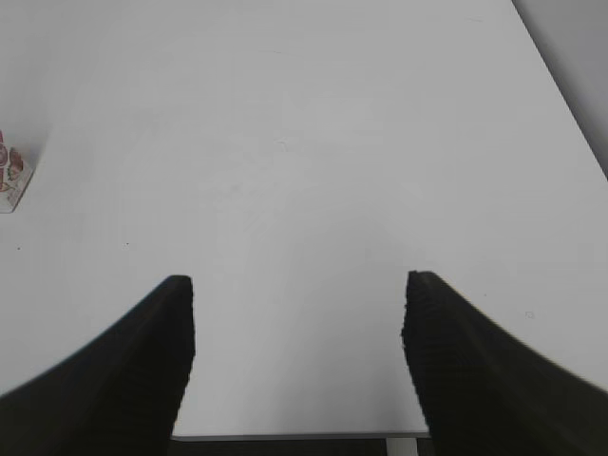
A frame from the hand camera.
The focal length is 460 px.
### from the fingertips, is the bottle at pixel 10,175 under 50 centimetres away
(yes/no)
Yes.

